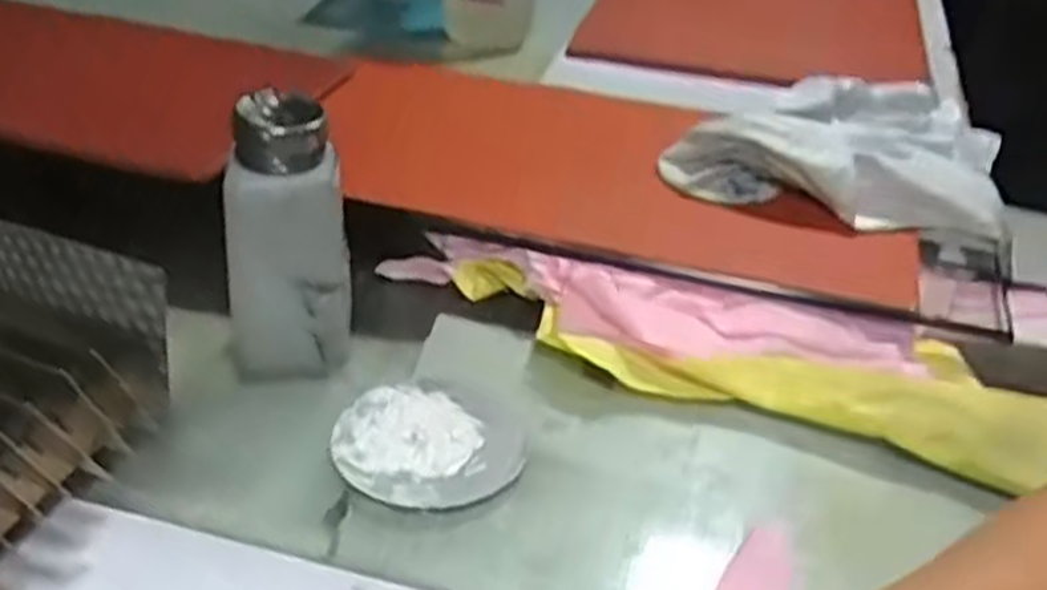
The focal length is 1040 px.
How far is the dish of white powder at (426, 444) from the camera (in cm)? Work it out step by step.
Edge pixels: (329, 446), (525, 446)
True size ≈ 8.8 cm
Size in pixels = 525 − 329 = 196 px
Distance from the camera = focal length × true size ÷ size in pixels = 1040 × 8.8 ÷ 196 = 46.7 cm
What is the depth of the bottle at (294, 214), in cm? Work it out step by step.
Edge pixels: (275, 88), (294, 376)
True size ≈ 13.2 cm
Size in pixels = √((294 − 275)² + (376 − 88)²) = 289 px
Distance from the camera = focal length × true size ÷ size in pixels = 1040 × 13.2 ÷ 289 = 47.5 cm
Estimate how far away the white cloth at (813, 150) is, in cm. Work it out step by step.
Edge pixels: (657, 158), (995, 185)
True size ≈ 20.9 cm
Size in pixels = √((995 − 657)² + (185 − 158)²) = 339 px
Distance from the camera = focal length × true size ÷ size in pixels = 1040 × 20.9 ÷ 339 = 64.1 cm
